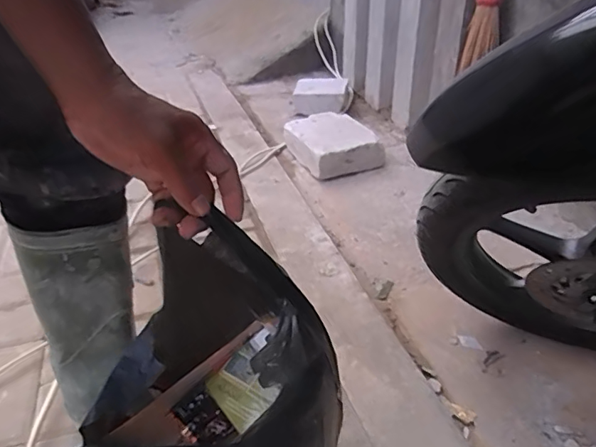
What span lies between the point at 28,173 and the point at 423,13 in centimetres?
112.2

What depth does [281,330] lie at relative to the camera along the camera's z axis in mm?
413

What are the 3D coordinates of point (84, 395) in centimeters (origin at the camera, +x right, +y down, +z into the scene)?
(-25.4, 20.5, 59.2)

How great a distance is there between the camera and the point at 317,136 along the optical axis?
1278 millimetres

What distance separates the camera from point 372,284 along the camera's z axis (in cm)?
92.9

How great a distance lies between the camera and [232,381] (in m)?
0.458

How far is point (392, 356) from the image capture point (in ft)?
2.537

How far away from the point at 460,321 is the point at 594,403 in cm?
22.2

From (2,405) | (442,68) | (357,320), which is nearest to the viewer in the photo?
(2,405)

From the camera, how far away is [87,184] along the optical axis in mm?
449

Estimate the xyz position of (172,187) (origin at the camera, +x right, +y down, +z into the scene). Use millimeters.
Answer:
(-95, -26, 383)

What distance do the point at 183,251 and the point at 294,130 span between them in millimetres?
858

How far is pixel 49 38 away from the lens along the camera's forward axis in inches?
14.80

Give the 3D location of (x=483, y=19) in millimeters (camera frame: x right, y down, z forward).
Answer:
(400, -440, 1118)

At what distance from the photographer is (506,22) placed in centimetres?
111.6

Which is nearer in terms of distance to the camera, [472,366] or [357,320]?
[472,366]

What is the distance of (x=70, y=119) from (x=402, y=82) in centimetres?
119.9

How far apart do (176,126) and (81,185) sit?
0.406 feet

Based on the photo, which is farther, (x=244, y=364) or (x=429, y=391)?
(x=429, y=391)

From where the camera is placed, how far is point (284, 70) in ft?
6.516

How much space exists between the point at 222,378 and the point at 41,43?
12.30 inches

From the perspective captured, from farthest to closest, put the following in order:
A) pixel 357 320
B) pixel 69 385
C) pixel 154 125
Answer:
pixel 357 320, pixel 69 385, pixel 154 125

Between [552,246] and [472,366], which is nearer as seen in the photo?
[552,246]
